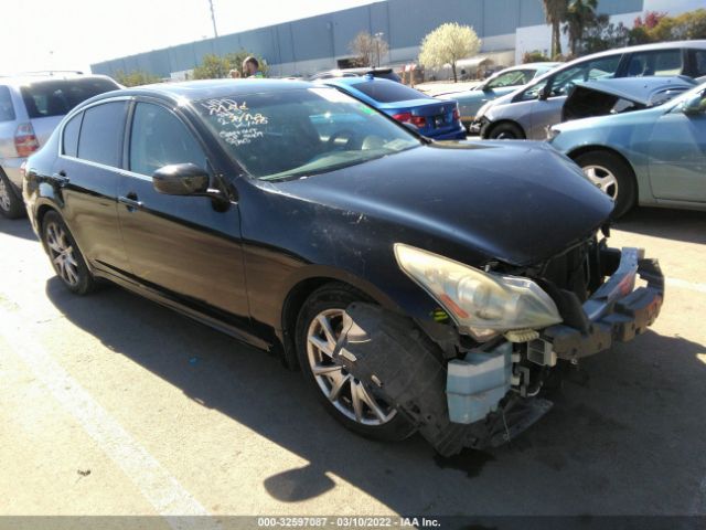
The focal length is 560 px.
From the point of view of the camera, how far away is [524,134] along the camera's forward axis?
8453mm

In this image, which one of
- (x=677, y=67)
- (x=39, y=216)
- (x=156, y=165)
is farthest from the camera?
(x=677, y=67)

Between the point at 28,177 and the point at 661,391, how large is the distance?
516 cm

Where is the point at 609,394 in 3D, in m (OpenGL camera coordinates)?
(1.35, -0.68, -2.96)

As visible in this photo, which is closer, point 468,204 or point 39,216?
point 468,204

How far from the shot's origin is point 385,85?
9594mm

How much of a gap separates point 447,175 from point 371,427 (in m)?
1.32

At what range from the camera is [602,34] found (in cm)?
5203

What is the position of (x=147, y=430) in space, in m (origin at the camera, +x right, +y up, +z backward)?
(-1.12, -0.89, -3.05)

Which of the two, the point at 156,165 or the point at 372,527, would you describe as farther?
the point at 156,165

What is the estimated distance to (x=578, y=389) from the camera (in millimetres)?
3012

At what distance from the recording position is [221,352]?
384cm

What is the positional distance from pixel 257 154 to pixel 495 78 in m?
10.4

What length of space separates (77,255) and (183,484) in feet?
9.23

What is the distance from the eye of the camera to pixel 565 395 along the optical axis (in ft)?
9.74

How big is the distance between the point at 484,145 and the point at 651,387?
1.71 metres

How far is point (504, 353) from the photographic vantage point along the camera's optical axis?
2262mm

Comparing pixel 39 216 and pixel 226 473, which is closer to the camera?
pixel 226 473

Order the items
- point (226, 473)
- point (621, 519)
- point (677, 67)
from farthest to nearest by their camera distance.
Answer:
1. point (677, 67)
2. point (226, 473)
3. point (621, 519)

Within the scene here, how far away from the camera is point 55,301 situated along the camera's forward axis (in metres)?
5.00

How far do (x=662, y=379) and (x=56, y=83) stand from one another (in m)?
8.44

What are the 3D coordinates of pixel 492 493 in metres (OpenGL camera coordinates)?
(0.59, -0.97, -2.39)

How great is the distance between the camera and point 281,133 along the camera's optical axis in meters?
3.37
